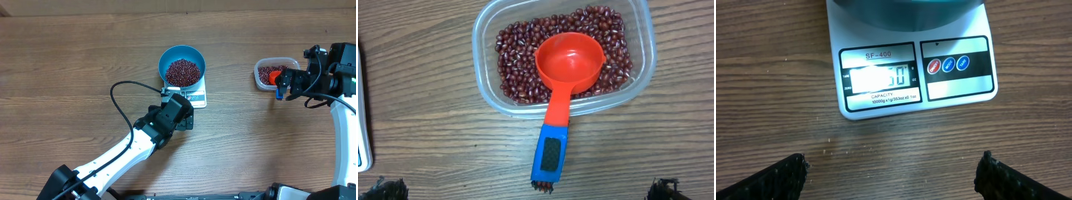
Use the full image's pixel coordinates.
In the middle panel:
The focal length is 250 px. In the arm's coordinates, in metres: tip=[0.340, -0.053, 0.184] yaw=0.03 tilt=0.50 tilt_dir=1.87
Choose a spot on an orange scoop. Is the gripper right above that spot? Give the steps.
Orange scoop: pixel (570, 60)
Going straight down, the gripper lands at: (547, 156)
Gap right in the picture ≈ 0.020 m
Gap up in the picture ≈ 0.090 m
Picture right, in the arm's axes = (cos(yaw), sin(yaw)) = (cos(0.03), sin(0.03)) = (1.000, 0.030)
Picture up, in the arm's axes = (-sin(yaw), cos(yaw)) = (-0.030, 1.000)
Move = gap right * picture right + gap up * picture up = 0.020 * (1.000, 0.030) + 0.090 * (-0.030, 1.000) = (0.017, 0.091) m
Goal = tip + move = (0.340, -0.053) + (0.017, 0.091) = (0.357, 0.038) m
Length of the move = sqrt(0.017^2 + 0.091^2) = 0.093 m
Lined up (within 0.02 m)? 0.093 >= 0.02, so no
